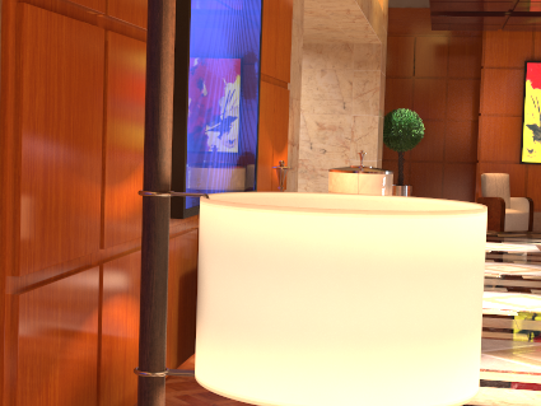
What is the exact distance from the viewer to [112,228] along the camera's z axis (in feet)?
13.0

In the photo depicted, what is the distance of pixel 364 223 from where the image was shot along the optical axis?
1.05 metres

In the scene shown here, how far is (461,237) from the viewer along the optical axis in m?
1.10

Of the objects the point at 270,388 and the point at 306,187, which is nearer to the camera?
the point at 270,388

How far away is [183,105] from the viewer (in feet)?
15.7

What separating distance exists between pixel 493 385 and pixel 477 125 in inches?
594

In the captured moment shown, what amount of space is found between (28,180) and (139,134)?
1.19m

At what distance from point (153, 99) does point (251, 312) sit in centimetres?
26

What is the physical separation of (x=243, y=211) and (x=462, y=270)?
0.22 meters

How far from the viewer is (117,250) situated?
13.5ft

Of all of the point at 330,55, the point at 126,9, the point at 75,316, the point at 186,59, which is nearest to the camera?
the point at 75,316

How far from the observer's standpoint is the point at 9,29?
299 cm

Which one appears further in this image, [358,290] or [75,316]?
[75,316]

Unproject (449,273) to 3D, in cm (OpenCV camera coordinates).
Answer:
(17, 7, 109)

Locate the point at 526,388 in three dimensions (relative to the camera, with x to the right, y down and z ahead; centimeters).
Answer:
(156, 114, 699)

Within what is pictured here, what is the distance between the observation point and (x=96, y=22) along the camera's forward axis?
3747 millimetres

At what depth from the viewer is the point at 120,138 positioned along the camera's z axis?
4012mm

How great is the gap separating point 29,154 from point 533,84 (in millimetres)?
17071

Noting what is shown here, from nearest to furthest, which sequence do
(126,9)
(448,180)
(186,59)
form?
(126,9), (186,59), (448,180)

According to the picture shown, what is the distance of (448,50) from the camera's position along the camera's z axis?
2172 cm

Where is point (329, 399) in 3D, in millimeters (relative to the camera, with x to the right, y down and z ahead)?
(54, 184, 1061)

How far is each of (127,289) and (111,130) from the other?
651 millimetres

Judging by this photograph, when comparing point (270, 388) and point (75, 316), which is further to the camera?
point (75, 316)
